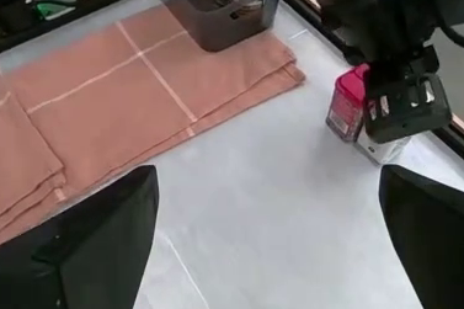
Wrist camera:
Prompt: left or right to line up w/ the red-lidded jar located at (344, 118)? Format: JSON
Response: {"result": "right"}

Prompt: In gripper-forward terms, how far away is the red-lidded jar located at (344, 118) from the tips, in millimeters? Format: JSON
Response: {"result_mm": 335}

